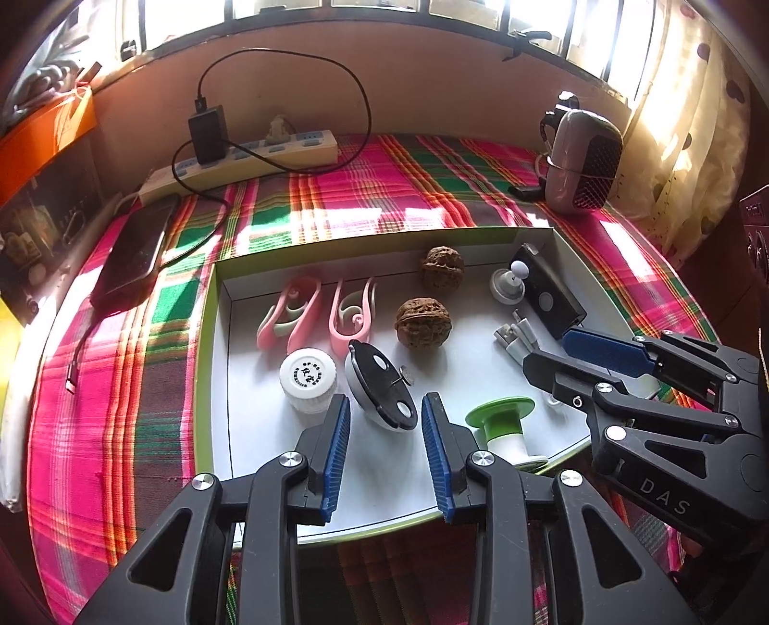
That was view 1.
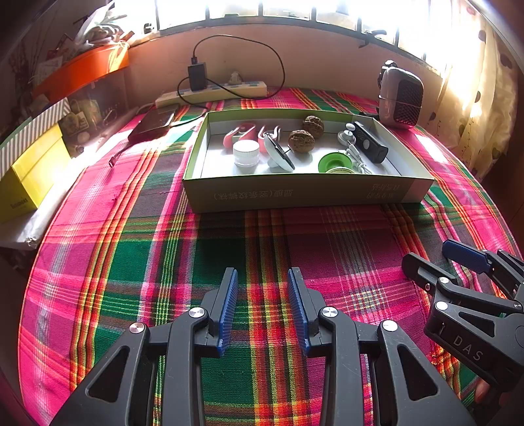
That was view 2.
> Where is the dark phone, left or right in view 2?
left
